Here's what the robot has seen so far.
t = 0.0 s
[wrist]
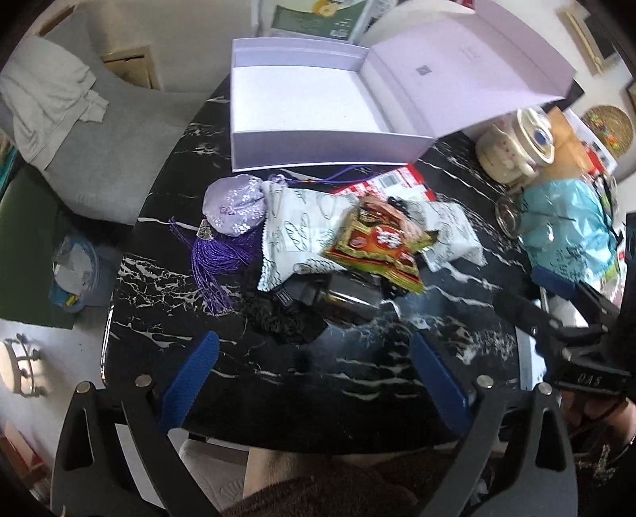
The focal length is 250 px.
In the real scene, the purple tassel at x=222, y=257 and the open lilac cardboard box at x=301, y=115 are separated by 20.6cm, point to point.
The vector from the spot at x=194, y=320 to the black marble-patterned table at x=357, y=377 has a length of 15.8cm.
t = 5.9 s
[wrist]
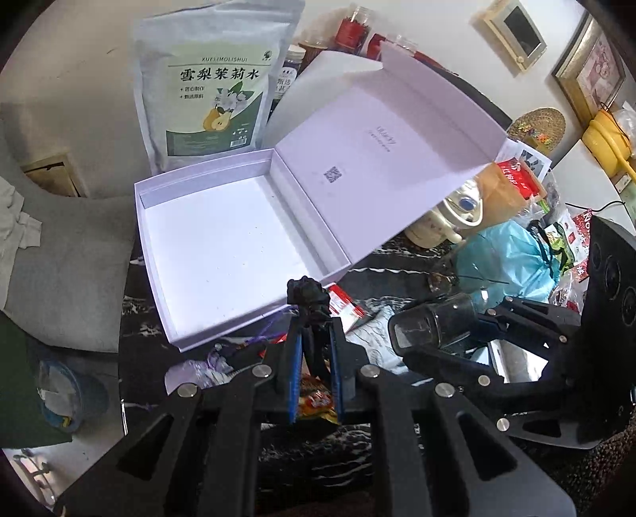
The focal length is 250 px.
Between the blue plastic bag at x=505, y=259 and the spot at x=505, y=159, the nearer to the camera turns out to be the blue plastic bag at x=505, y=259.
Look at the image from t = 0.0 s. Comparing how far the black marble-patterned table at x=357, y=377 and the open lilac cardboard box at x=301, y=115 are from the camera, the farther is the open lilac cardboard box.
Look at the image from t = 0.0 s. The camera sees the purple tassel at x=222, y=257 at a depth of 20.6cm.
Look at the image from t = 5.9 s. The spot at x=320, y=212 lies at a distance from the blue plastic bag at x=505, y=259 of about 30.3cm.
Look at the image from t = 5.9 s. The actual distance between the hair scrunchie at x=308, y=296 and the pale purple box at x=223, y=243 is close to 22.8cm.
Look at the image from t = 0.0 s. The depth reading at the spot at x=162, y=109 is 55.2cm.
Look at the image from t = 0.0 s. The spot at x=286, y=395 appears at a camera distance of 19.2cm.
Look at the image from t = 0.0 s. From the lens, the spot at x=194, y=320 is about 19.3cm away.
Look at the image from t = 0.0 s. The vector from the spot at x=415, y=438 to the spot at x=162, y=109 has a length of 95.4cm.
